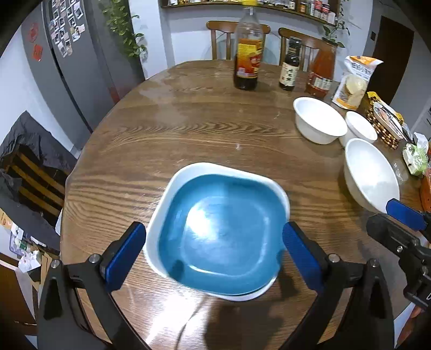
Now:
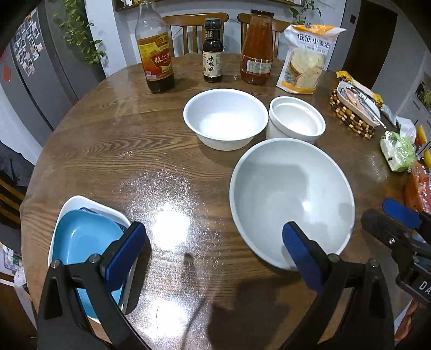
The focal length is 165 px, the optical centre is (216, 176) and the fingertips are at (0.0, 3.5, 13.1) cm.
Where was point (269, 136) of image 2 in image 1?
[346, 138]
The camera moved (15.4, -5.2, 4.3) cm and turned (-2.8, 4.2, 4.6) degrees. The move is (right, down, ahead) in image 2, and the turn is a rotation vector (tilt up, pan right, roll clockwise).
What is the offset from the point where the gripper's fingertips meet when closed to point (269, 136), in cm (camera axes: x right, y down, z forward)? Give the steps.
Match in image 1: (346, 138)
Lens distortion: too large to triangulate
Depth by eye ≈ 22.5 cm
Right of the camera ≈ 7.7 cm
Down from the camera ≈ -5.7 cm
Offset = (right, down, depth) - fingertips = (7.7, -5.7, 22.5) - (0.0, 3.5, 13.1) = (7.7, -9.2, 9.4) cm
If I closed now, would that point be between the fingertips? no
